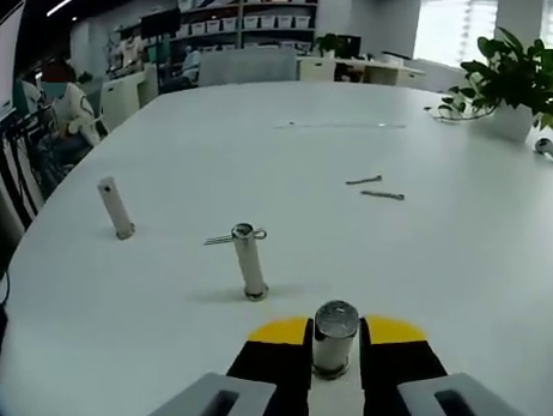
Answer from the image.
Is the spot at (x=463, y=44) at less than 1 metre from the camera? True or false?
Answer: false
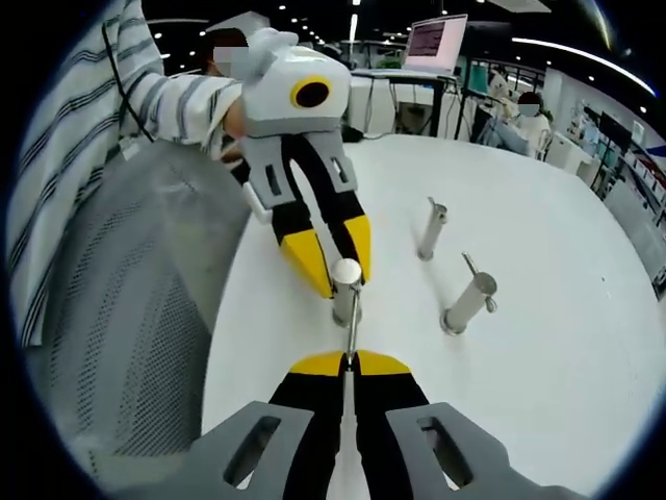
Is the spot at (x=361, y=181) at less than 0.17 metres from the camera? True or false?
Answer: false
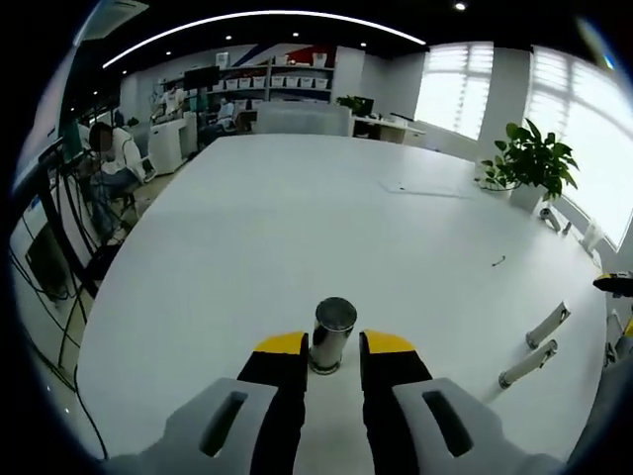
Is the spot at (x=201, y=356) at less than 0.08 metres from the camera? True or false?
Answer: false
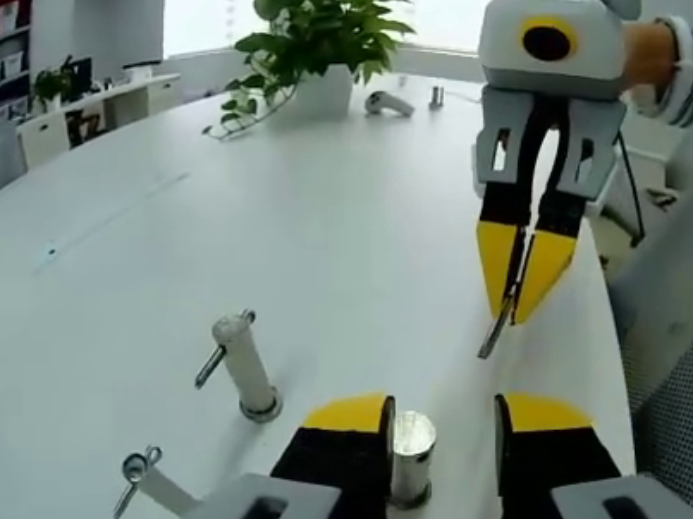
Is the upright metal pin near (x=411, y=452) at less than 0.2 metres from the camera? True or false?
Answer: true
